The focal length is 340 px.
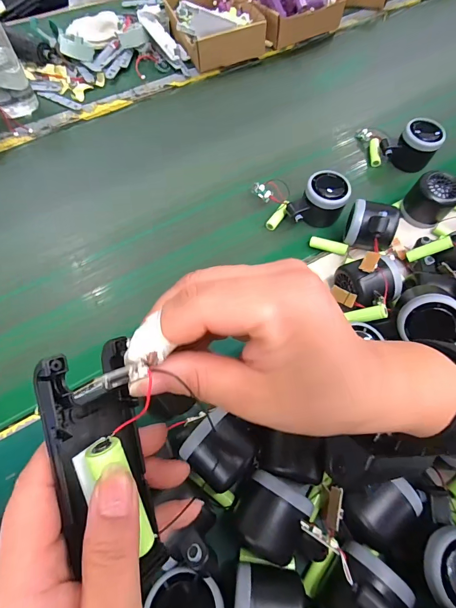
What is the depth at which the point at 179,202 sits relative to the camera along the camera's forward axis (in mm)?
484

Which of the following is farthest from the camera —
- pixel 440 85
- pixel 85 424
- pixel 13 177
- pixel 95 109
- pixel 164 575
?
pixel 440 85

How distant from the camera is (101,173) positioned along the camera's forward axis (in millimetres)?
480

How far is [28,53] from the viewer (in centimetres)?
57.9

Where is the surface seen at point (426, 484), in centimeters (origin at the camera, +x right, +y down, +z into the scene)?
(17.2, 15.7, 29.5)

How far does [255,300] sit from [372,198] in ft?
1.469

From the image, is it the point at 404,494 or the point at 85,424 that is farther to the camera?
the point at 404,494

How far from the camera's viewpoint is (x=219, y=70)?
2.007 feet

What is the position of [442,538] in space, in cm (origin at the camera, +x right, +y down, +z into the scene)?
(16.9, 18.5, 26.7)

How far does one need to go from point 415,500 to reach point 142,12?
0.824 m

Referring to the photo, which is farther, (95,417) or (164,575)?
(164,575)

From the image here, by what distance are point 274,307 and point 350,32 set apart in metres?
0.821

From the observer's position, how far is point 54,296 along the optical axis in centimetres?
44.2

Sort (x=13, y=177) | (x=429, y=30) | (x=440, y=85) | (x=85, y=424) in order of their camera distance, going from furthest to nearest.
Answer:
(x=429, y=30) > (x=440, y=85) > (x=13, y=177) > (x=85, y=424)

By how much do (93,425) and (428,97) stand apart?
76.1 cm

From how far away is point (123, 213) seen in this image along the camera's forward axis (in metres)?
0.468

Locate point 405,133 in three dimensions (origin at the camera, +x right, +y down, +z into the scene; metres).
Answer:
(0.262, -0.252, 0.500)

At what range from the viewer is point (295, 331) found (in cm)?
11.5

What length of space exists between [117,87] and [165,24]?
0.163 metres

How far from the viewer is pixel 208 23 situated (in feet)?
1.857

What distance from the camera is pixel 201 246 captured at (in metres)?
0.475

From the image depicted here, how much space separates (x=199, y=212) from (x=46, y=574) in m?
0.431

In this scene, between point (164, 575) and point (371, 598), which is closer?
point (371, 598)
